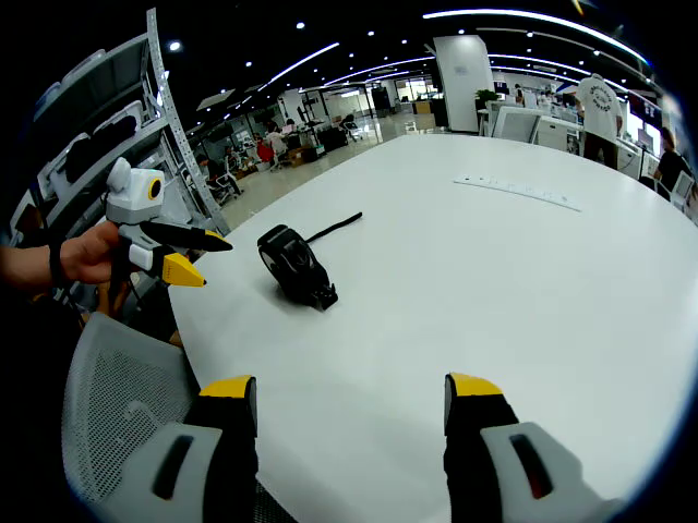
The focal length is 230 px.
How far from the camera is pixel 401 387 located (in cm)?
17.8

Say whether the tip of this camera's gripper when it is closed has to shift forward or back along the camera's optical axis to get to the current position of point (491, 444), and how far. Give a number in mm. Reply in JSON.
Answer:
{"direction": "back", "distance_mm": 84}

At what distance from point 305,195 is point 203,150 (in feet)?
20.471

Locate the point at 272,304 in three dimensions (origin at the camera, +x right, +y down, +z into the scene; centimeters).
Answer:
(-11.0, 4.8, 29.9)

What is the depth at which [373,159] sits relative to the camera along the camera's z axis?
0.715m

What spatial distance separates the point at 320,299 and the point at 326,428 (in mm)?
148

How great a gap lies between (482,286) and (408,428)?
0.564 ft

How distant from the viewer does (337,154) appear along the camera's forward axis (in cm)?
431.1

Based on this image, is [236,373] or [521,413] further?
[236,373]

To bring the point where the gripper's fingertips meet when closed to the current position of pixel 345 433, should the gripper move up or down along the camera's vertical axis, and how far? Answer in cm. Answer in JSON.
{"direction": "down", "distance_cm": 7.4}

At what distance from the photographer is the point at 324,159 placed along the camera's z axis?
166.09 inches

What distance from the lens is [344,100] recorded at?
16.027ft

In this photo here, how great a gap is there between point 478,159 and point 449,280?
1.642ft

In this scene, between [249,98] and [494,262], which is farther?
[249,98]

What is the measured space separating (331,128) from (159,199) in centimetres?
567.5

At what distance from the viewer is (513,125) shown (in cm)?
75.2

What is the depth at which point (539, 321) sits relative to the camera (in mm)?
176

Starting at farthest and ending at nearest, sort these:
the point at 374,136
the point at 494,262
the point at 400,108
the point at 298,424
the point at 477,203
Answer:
the point at 400,108
the point at 374,136
the point at 477,203
the point at 494,262
the point at 298,424

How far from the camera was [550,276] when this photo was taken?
20.8 cm

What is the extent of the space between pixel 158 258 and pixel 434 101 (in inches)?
235.22

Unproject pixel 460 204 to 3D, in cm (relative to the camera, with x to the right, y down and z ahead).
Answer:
(19.5, -11.8, 37.4)

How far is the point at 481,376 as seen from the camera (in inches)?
6.37

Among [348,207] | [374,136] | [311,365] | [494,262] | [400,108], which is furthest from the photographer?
[400,108]

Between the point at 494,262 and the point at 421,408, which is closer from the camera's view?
the point at 421,408

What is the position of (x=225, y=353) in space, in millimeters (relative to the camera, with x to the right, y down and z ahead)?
(-163, 108, 250)

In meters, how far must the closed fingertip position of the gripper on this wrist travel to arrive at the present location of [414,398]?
0.078

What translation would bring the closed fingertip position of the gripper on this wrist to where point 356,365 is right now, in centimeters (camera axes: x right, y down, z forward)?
(-0.1, 2.9, 8.0)
